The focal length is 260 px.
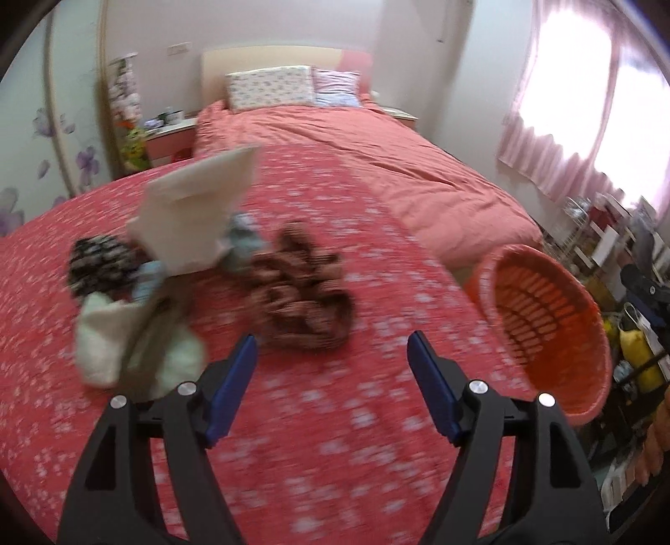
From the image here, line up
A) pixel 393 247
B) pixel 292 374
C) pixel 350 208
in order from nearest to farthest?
pixel 292 374, pixel 393 247, pixel 350 208

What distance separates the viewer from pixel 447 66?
206.1 centimetres

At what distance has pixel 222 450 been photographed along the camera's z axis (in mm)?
121

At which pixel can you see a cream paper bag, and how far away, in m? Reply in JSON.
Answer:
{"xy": [197, 214], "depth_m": 0.165}

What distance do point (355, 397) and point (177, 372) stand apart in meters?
0.119

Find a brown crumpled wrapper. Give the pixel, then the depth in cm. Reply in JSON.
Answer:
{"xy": [305, 289], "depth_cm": 17.9}

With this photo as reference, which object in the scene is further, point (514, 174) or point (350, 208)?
point (514, 174)

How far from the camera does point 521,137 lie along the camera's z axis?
1678mm

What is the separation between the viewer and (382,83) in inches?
81.17

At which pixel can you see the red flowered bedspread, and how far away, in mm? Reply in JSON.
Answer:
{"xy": [292, 440], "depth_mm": 133}

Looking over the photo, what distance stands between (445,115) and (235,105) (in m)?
2.375

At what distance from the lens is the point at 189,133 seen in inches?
56.09

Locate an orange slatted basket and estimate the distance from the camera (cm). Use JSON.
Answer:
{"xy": [548, 326], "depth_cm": 33.9}

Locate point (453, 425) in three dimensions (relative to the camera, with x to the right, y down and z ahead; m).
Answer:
(0.036, 0.046, 0.063)

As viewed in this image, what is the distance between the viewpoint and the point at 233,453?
121 mm

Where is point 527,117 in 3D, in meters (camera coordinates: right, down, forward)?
(1.796, -1.465, 1.541)

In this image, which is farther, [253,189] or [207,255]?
[253,189]

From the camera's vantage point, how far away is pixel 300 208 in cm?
29.1

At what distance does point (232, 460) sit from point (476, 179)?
1445mm

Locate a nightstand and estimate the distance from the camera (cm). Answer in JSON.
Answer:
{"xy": [171, 134], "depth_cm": 137.3}

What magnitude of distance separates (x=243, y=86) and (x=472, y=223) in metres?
1.791

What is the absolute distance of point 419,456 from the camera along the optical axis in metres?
0.130
